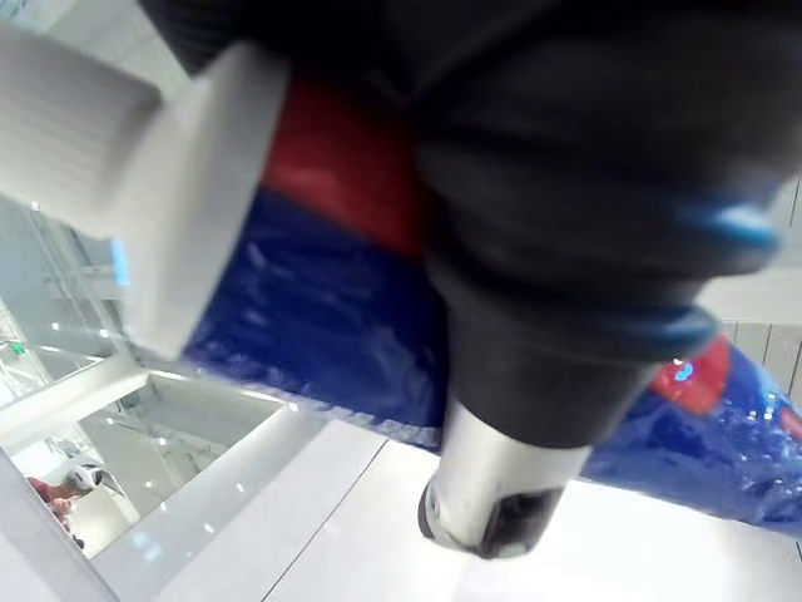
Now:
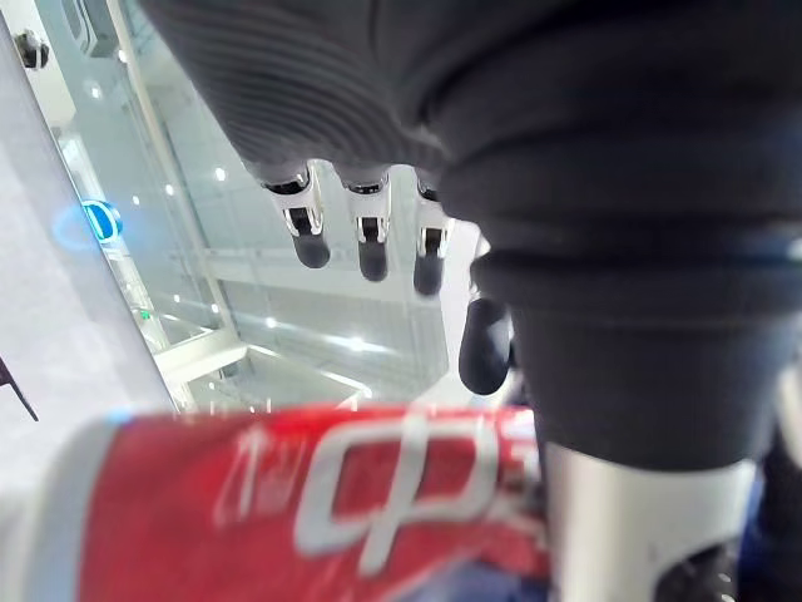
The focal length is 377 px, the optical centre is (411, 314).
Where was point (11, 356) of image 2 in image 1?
out of view
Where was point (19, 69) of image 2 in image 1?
out of view
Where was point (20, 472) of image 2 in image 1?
out of view
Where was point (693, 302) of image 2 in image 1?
on the gripper
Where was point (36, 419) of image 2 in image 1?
out of view
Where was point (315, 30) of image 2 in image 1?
moved
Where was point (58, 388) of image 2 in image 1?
out of view
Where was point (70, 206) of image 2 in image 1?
out of view
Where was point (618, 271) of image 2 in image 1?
on the gripper
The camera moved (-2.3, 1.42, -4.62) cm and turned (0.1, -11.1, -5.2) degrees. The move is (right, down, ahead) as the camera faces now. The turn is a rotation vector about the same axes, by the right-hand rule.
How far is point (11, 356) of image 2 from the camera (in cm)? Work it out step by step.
Same point in image 1: out of view, so can't triangulate
Depth by eye: about 38.0 cm
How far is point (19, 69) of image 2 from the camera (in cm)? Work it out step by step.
Same point in image 1: out of view, so can't triangulate
Depth by eye: about 35.6 cm
